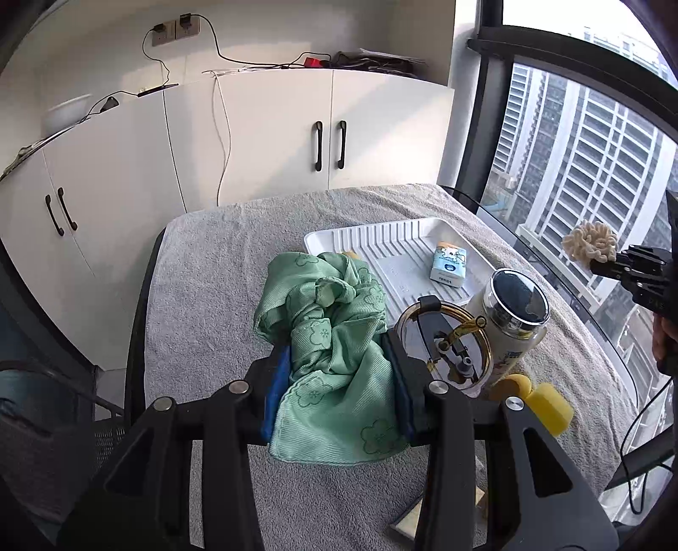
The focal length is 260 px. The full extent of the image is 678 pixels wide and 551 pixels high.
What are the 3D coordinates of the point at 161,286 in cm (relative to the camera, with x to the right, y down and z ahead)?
(-27.2, 2.4, 34.0)

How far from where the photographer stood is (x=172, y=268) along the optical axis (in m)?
0.374

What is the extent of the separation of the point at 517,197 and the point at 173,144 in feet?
3.410

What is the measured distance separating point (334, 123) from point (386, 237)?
33.5 cm

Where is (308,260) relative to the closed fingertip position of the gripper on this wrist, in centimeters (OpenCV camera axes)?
(-1.4, -4.0, 0.0)

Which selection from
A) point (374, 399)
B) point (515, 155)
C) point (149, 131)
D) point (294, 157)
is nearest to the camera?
point (374, 399)

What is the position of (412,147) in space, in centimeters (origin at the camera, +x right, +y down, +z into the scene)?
(22.2, -35.7, 67.8)

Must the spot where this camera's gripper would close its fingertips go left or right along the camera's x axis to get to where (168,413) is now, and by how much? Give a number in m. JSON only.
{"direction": "left", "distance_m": 0.051}

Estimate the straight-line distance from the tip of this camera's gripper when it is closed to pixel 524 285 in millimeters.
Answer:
206

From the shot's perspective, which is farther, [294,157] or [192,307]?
[294,157]

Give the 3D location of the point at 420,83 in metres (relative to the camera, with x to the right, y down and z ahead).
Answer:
(0.224, -0.502, 0.544)

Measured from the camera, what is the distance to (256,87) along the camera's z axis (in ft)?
1.453

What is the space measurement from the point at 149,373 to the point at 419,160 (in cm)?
81.6

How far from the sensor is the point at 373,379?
9.1 centimetres

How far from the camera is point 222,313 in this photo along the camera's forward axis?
31.8 centimetres

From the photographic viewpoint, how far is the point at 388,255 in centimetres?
41.9

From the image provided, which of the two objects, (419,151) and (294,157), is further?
(419,151)

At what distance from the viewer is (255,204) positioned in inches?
20.94

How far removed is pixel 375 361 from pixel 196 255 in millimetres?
398

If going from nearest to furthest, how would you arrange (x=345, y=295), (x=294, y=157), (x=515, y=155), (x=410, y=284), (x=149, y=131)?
(x=345, y=295), (x=410, y=284), (x=149, y=131), (x=294, y=157), (x=515, y=155)

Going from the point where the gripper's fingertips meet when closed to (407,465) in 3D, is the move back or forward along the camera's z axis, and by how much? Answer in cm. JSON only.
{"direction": "forward", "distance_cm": 6.2}

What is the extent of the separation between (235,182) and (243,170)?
0.116 feet

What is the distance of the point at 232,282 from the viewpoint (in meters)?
0.359

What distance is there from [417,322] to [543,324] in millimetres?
128

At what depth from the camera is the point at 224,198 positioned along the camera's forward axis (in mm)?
591

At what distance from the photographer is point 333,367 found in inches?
3.93

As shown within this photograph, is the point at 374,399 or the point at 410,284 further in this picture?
the point at 410,284
